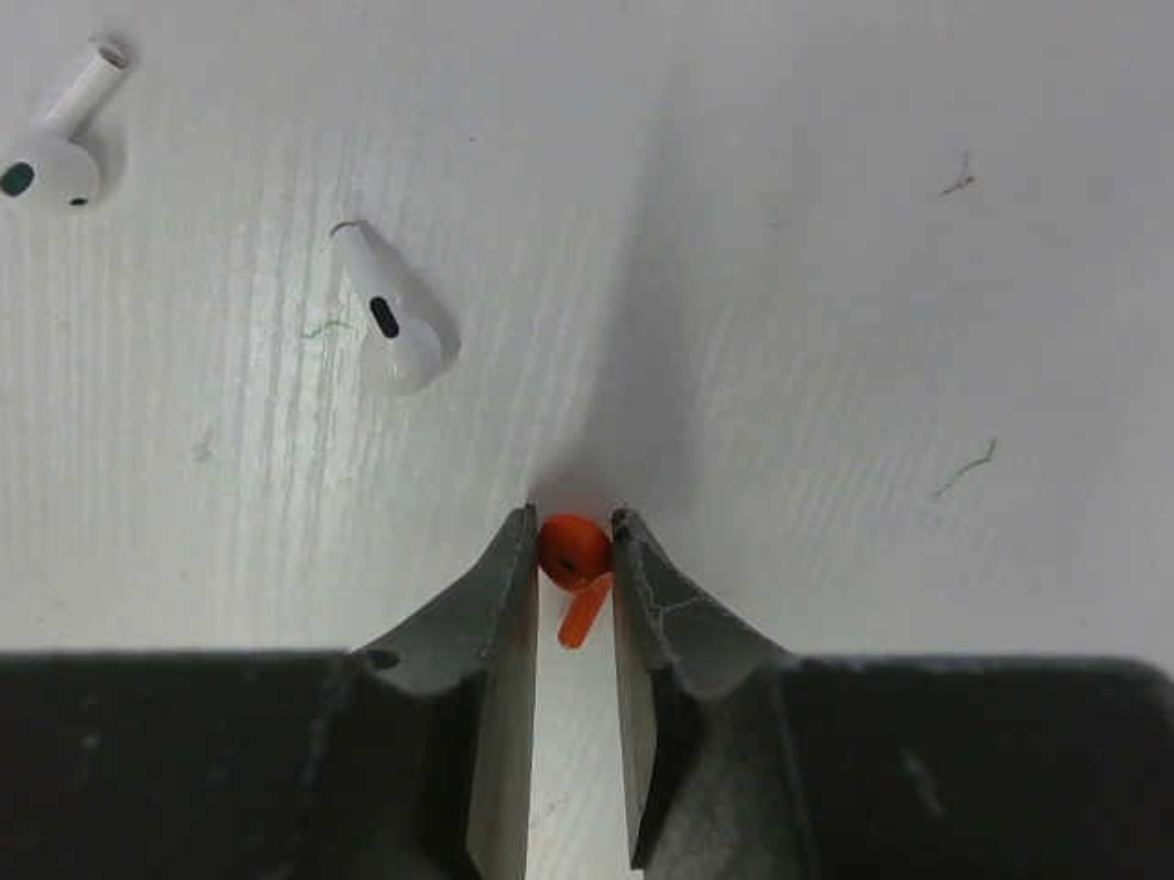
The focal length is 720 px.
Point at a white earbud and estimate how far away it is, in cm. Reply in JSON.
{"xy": [50, 175], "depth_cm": 11.9}
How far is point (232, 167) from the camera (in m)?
0.131
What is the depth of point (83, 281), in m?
0.137
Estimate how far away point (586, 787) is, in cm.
17.8
